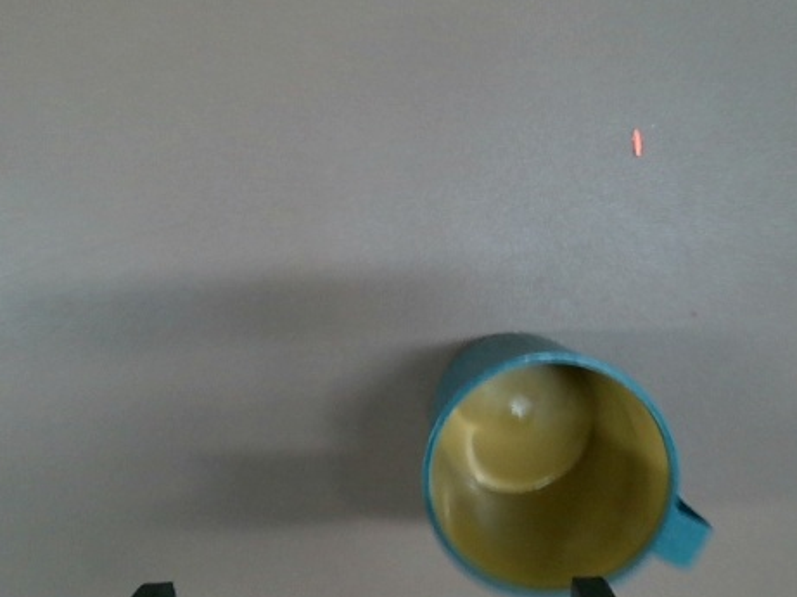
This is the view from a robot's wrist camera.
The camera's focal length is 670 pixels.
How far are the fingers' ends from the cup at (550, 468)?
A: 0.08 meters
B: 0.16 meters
B
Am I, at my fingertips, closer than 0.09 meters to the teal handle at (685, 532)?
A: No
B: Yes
A
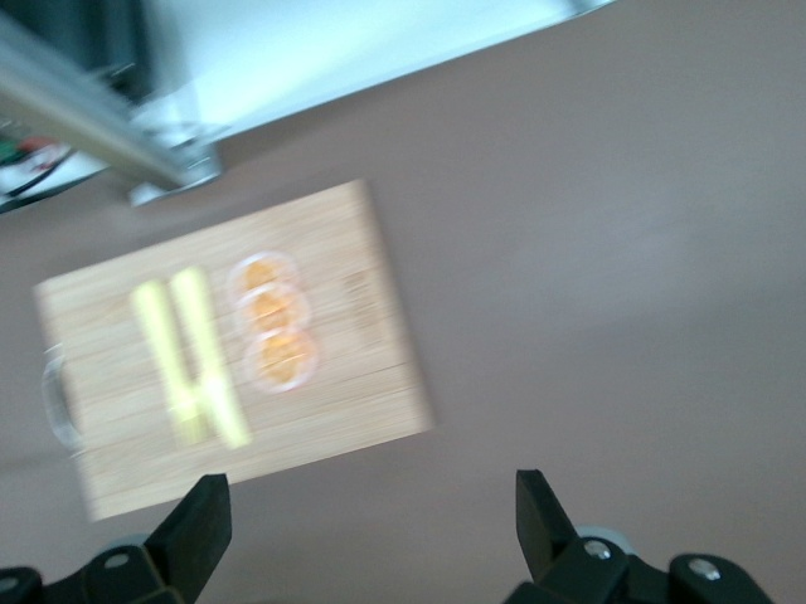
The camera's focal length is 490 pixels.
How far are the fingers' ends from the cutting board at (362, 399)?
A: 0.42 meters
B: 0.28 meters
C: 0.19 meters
B
